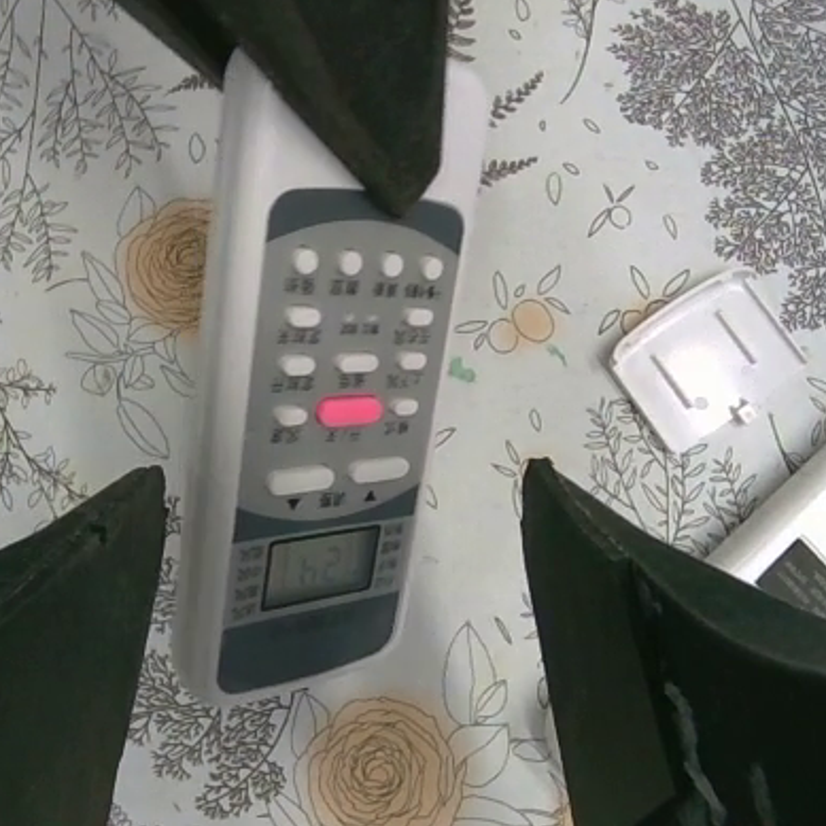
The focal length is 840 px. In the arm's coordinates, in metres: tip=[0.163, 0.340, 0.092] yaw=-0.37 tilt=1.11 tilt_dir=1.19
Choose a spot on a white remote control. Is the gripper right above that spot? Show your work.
White remote control: pixel (330, 291)
Spot straight below the gripper: (342, 494)
Error right in the image ≈ -0.004 m
Error up in the image ≈ 0.034 m
Image right, in the arm's axes = (cos(yaw), sin(yaw)) = (cos(-0.37), sin(-0.37)) = (0.932, -0.362)
Image up, in the arm's axes = (-sin(yaw), cos(yaw)) = (0.362, 0.932)
Move = error right * image right + error up * image up = -0.004 * (0.932, -0.362) + 0.034 * (0.362, 0.932) = (0.009, 0.033) m
Goal = tip + move = (0.163, 0.340) + (0.009, 0.033) = (0.172, 0.373) m
Distance to move = sqrt(0.009^2 + 0.033^2) = 0.034 m
Lined up (within 0.02 m)? 0.034 >= 0.02, so no
